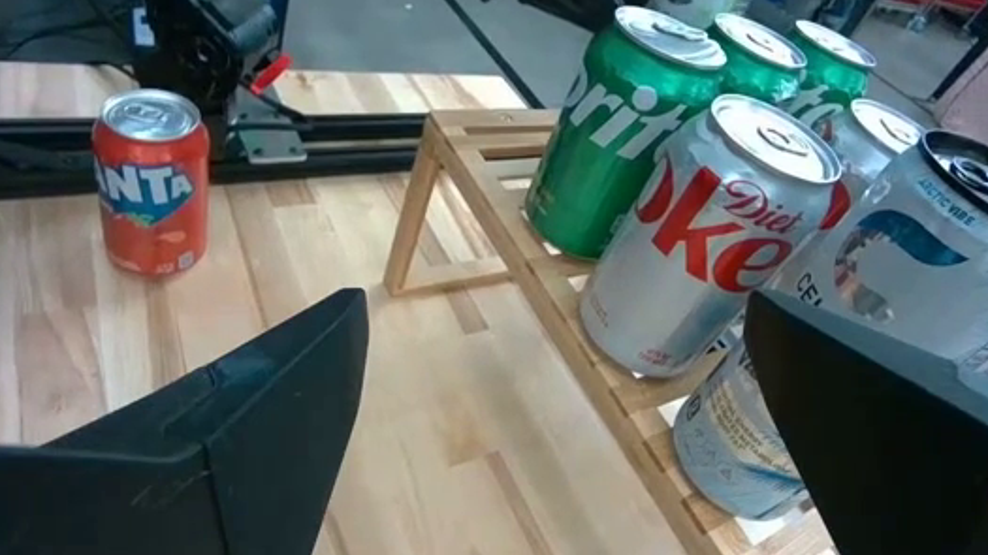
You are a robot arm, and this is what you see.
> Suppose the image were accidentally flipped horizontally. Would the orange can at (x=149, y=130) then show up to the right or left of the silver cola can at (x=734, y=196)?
right
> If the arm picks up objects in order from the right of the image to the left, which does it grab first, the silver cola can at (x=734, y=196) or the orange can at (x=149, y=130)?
the silver cola can
